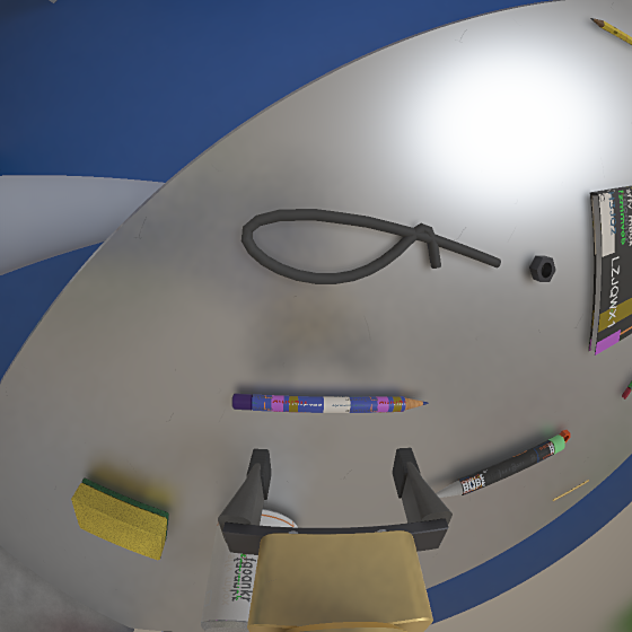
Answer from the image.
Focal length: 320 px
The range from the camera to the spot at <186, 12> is 63.9 cm.
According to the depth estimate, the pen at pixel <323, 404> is 18.8 cm from the camera.
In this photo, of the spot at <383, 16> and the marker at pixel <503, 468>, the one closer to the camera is the marker at pixel <503, 468>.
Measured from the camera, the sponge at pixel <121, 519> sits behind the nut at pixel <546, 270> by 3.2 cm.
